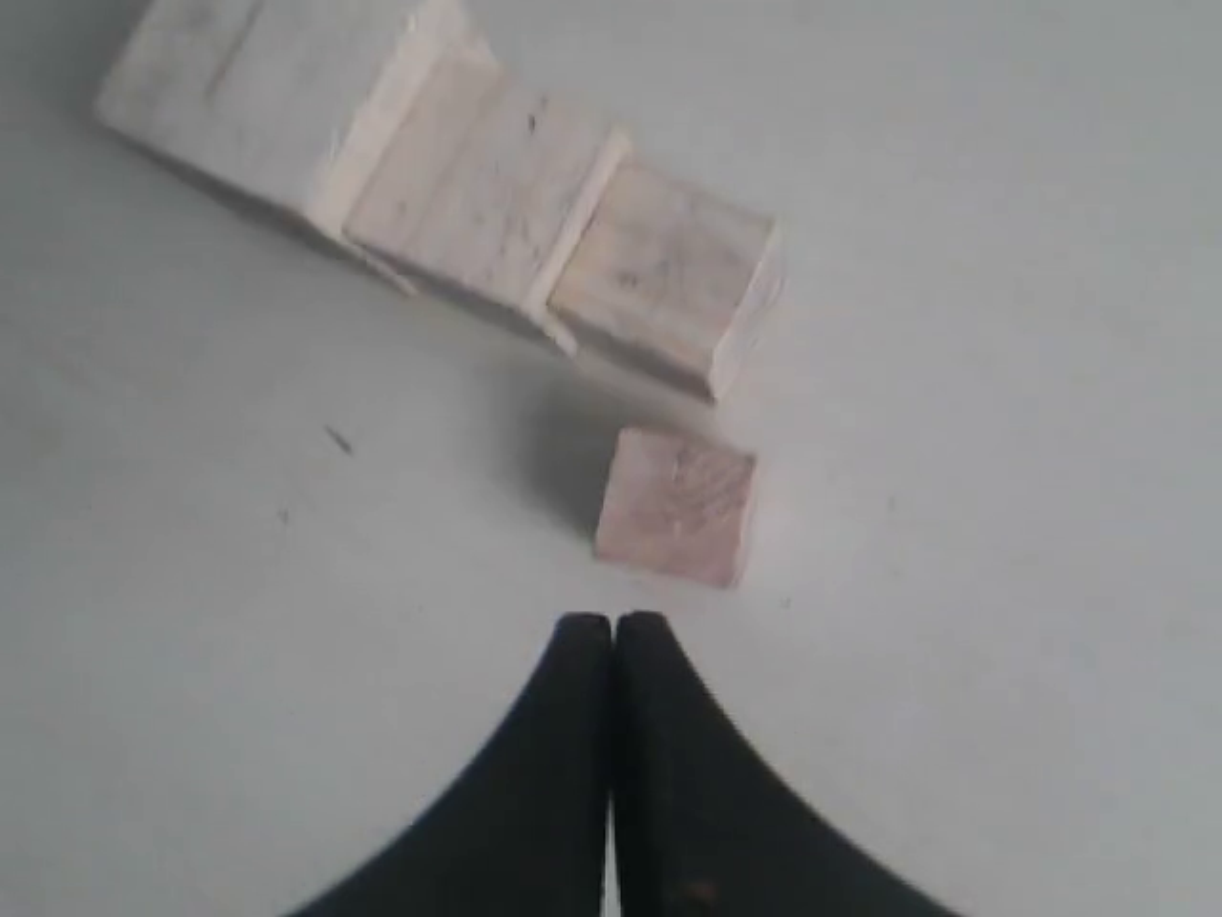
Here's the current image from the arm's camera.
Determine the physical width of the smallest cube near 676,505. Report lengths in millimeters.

roughly 39 millimeters

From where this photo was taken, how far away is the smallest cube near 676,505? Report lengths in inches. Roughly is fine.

roughly 10 inches

